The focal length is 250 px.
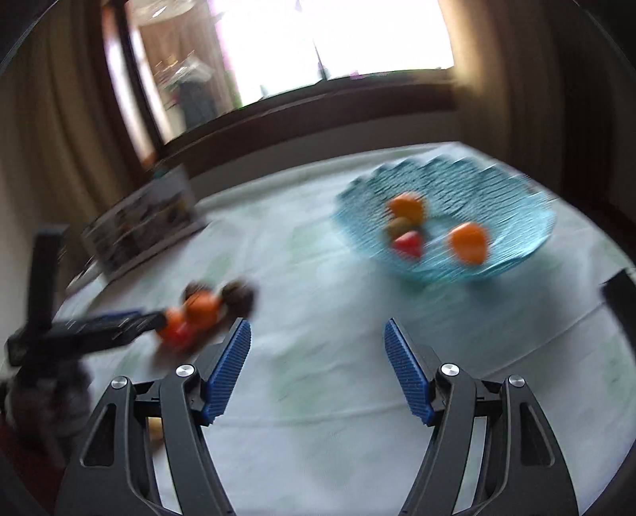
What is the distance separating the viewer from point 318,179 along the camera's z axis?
1.528ft

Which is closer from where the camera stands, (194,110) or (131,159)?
(131,159)

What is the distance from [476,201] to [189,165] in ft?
2.859

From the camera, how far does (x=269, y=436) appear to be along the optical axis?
13.0cm

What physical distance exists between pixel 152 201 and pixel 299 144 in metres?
0.502

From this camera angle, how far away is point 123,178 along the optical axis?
718mm

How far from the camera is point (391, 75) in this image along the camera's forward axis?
66.9 cm

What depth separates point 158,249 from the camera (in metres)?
0.434

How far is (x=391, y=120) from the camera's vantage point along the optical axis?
685 mm

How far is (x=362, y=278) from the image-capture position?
22.5 cm

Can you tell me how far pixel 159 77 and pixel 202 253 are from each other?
1.910m

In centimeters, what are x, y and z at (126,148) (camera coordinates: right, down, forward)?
(-73.3, -43.8, 66.2)

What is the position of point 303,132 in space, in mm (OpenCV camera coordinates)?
(-35, -415, 713)

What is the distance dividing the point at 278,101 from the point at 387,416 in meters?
0.917

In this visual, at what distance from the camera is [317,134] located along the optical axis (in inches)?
28.24

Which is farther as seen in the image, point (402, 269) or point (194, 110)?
point (194, 110)

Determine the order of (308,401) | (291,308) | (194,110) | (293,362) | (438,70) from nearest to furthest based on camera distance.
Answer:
1. (308,401)
2. (293,362)
3. (291,308)
4. (438,70)
5. (194,110)
